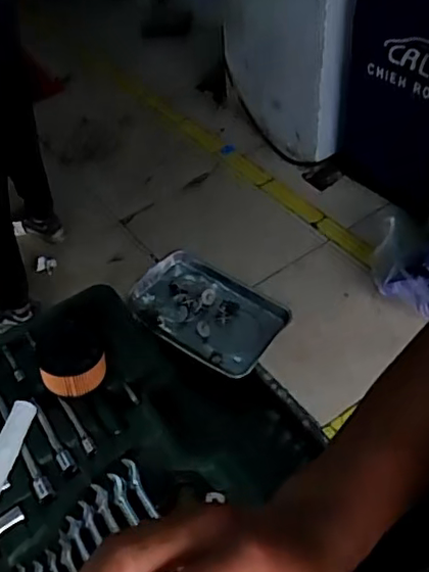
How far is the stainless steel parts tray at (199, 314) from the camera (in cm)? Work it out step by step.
Edges: (140, 277), (267, 349)
Real size ≈ 22.0 cm
Size in the image = √((267 - 140)² + (349 - 277)²) = 146 px
Focal length ≈ 610 px
Distance = focal length × real size / size in the image = 610 × 22.0 / 146 = 91.9 cm
